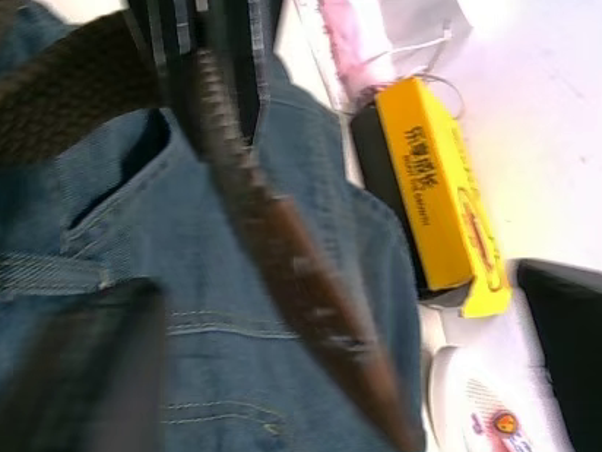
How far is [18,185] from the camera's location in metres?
0.191

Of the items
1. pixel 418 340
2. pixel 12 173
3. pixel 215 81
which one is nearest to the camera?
pixel 215 81

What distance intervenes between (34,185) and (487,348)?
20.00 inches

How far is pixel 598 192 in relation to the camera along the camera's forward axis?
0.581 metres

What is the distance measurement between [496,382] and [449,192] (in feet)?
0.685

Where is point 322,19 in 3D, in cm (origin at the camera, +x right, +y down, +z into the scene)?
(2.1, -20.9, 60.1)

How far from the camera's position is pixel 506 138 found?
24.92 inches

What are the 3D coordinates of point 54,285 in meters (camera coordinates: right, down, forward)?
(-0.083, 0.020, 0.192)

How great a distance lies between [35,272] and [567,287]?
0.536 feet

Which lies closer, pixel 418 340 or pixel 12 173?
pixel 12 173

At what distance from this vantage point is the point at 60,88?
0.155 m

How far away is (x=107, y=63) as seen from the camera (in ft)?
0.486

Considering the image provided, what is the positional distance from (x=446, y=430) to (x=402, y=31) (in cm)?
44.6

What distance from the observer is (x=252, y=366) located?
28.0 centimetres

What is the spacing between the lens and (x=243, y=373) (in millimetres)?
272

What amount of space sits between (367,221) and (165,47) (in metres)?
0.350

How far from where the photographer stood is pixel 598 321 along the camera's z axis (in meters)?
0.075

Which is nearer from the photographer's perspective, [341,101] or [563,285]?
[563,285]

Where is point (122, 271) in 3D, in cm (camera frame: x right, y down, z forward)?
(-7.0, 1.8, 22.4)

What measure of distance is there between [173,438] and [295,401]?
0.095 m

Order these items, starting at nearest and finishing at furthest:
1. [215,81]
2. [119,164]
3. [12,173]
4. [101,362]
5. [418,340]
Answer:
[101,362], [215,81], [12,173], [119,164], [418,340]

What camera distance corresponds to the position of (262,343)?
0.295 meters

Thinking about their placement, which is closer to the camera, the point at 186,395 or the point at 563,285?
the point at 563,285
